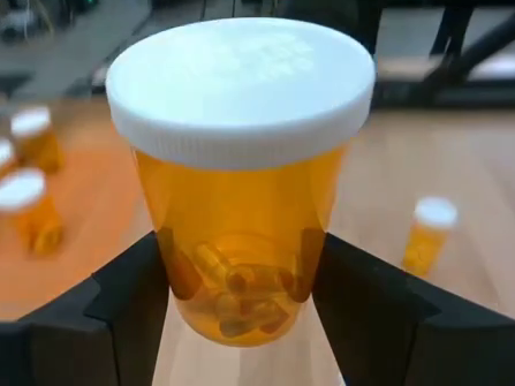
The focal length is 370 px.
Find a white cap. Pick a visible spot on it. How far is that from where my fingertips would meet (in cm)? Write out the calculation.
Where the fingertips would meet: at (240, 247), depth ≈ 11.0 cm
White cap: at (240, 92), depth ≈ 5.5 cm
Ahead = object depth - fingertip depth = 5.5 - 11.0 = -5.5 cm
Right of the fingertips ≈ -0.5 cm
Down from the fingertips ≈ -3.2 cm
Total distance = √(ahead² + right² + down²) = √((-5.5)² + (-0.5)² + (-3.2)²) = 6.4 cm
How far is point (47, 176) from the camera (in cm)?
45.4
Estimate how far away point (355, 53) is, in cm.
6.2
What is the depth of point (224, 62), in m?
0.06
